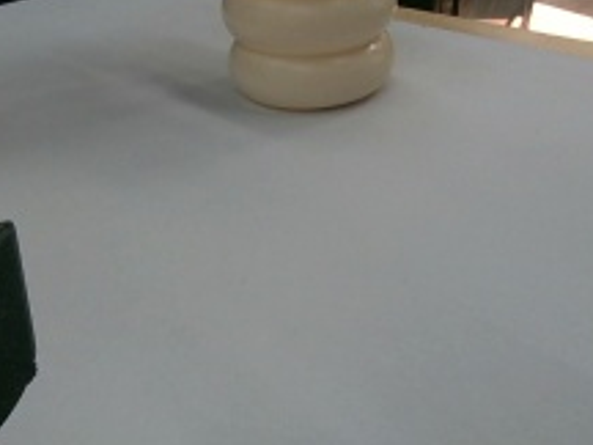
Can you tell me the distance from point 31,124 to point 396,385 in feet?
0.95

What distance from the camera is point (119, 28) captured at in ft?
1.73

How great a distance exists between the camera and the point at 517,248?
9.36 inches

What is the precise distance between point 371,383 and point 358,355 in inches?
0.48

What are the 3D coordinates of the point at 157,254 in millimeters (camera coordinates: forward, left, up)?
(248, 58, -13)

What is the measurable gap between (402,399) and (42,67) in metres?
0.39

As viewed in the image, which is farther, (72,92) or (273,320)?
(72,92)

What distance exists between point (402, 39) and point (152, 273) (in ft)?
1.01

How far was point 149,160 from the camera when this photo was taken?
1.040 ft

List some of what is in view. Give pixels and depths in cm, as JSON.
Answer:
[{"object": "cream holder", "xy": [311, 12], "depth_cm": 32.3}]

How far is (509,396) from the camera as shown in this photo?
177mm

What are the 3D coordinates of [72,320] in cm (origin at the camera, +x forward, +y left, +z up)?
(21.6, 8.2, -3.6)

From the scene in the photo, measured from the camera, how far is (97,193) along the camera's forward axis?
0.29m

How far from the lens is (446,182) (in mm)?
284

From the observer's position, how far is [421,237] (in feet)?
0.81

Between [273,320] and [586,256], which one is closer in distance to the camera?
[273,320]

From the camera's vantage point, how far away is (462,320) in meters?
0.21

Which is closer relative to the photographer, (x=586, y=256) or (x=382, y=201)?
(x=586, y=256)
